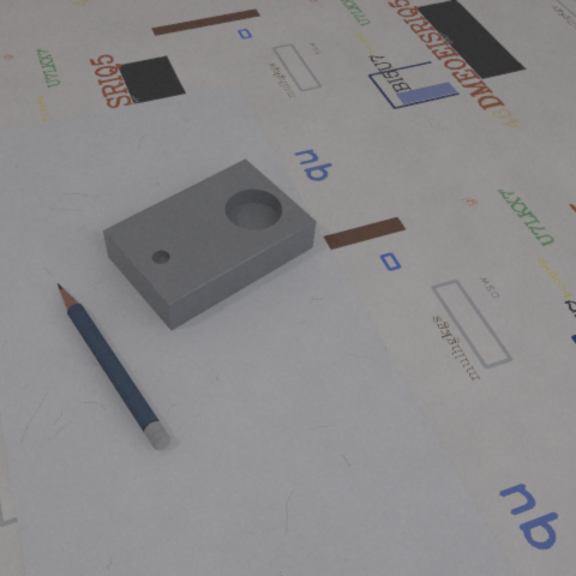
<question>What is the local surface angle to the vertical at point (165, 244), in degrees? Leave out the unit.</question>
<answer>89</answer>
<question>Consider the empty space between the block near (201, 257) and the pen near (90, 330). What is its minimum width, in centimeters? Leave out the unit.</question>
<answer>3.2</answer>
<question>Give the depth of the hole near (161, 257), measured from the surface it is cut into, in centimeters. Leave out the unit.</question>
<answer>0.6</answer>
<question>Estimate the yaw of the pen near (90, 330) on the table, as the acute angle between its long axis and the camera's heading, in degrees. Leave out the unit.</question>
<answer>40</answer>
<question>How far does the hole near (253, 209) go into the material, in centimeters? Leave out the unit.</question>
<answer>1.2</answer>
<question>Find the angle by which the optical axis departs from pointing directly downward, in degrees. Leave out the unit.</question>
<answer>39</answer>
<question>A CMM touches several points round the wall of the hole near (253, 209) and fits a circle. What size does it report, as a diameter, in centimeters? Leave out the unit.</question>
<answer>3.4</answer>
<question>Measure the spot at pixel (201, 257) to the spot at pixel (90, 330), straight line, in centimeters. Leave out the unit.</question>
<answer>7.3</answer>
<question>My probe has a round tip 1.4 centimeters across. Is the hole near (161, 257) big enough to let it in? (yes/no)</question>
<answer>No.</answer>
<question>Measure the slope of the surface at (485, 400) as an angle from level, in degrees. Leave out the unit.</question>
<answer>0</answer>
